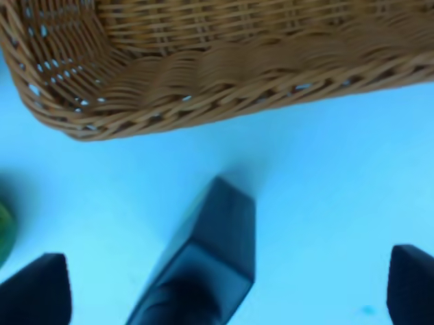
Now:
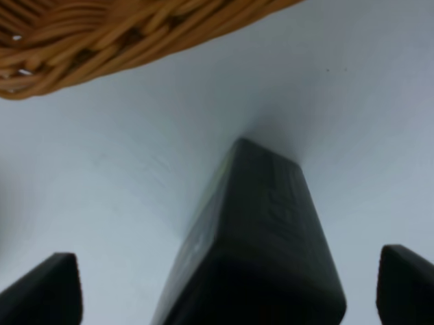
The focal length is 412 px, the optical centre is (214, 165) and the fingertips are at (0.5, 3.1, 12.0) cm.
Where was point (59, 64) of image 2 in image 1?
[113, 127]
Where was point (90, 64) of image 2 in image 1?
[130, 129]
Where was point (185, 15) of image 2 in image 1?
[189, 111]
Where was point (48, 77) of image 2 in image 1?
[105, 132]
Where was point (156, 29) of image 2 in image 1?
[171, 116]
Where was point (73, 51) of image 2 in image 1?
[122, 121]
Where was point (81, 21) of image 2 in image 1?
[127, 102]
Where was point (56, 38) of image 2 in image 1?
[112, 110]
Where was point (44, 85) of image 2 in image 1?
[101, 136]
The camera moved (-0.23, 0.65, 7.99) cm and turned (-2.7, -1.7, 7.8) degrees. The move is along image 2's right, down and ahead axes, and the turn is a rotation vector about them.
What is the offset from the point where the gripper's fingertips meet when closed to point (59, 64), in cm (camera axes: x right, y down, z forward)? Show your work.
In image 1: (113, 127)
Lens distortion: small
Without the rotation = (113, 127) rotated by (2.7, 1.7, -7.8) degrees = (120, 121)
Disparity in x = 120 - 59 = 61 px
Pixels from centre = 120 - 214 = -94 px
Depth = (focal length * move right - pixels from centre * move ahead) / disparity = (412 * (-0.23) - (-94) * 7.99) / 61 = (-94.76 - (-751.06)) / 61 = 656.3 / 61 = 10.8 cm
Right of the camera = (x - centre x) * depth / focal length = (59 - 214) * 10.8 / 412 = -4.1 cm
Down from the camera = (y - centre y) * depth / focal length = (64 - 165) * 10.8 / 412 = -2.6 cm
From the fingertips = (right, down, depth) - fingertips = (-4.1, -2.6, 10.8) - (0.5, 3.1, 12.0) = (-4.6, -5.7, -1.2) cm
Between the fingers? no
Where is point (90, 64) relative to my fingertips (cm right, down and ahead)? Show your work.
In image 1: (130, 129)
Lens distortion: small
Without the rotation = (130, 129) rotated by (2.7, 1.7, -7.8) degrees = (137, 121)
Disparity in y = 121 - 64 = 57 px
Pixels from centre = 121 - 165 = -44 px
Depth = (focal length * move down - pixels from centre * move ahead) / disparity = (412 * 0.65 - (-44) * 7.99) / 57 = (267.8 - (-351.56)) / 57 = 619.36 / 57 = 10.9 cm
Right of the camera = (x - centre x) * depth / focal length = (90 - 214) * 10.9 / 412 = -3.3 cm
Down from the camera = (y - centre y) * depth / focal length = (64 - 165) * 10.9 / 412 = -2.7 cm
From the fingertips = (right, down, depth) - fingertips = (-3.3, -2.7, 10.9) - (0.5, 3.1, 12.0) = (-3.8, -5.8, -1.1) cm
Between the fingers? no
